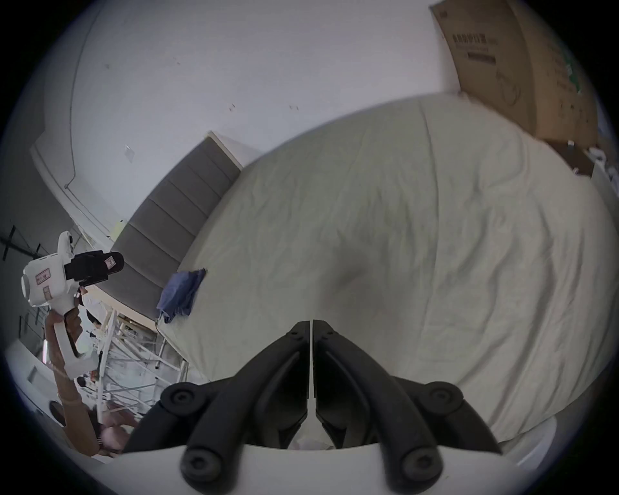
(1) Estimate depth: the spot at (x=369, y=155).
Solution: 45.8 cm
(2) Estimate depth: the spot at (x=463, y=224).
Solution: 22.3 cm
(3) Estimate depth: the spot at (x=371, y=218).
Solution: 33.1 cm
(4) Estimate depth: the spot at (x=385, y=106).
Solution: 65.5 cm
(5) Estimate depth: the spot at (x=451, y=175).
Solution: 28.1 cm
